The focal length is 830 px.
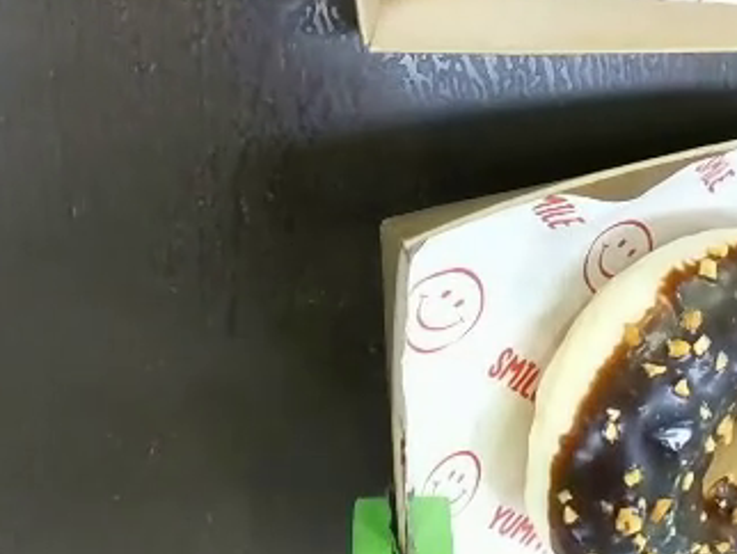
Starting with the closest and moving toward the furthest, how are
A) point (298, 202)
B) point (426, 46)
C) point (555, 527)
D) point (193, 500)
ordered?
point (426, 46) → point (555, 527) → point (298, 202) → point (193, 500)

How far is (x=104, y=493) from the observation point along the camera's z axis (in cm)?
19.9

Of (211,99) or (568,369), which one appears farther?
(211,99)

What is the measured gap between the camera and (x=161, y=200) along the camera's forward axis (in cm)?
17.5

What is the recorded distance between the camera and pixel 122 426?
0.632 ft

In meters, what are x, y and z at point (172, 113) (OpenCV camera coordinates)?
(-0.041, -0.034, 0.169)

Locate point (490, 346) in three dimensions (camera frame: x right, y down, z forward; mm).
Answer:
(23, 13, 152)

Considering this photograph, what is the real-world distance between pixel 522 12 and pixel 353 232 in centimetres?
6.2

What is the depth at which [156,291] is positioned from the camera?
0.597ft

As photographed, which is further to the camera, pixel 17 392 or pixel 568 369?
pixel 17 392

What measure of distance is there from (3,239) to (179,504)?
0.079 metres

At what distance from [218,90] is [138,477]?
0.318 feet

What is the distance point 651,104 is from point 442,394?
0.272 ft

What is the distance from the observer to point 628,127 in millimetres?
178

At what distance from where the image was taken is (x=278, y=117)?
17.1cm

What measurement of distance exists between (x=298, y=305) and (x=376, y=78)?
0.053 meters

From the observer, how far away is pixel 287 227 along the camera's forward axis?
0.589 feet

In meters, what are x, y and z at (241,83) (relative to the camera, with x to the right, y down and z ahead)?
(-0.027, -0.040, 0.168)

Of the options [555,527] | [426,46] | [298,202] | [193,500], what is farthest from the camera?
[193,500]

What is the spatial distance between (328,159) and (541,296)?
0.181 feet

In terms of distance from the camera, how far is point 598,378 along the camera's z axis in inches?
5.65

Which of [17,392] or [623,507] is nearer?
[623,507]

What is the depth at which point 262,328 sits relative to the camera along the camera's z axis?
0.187m
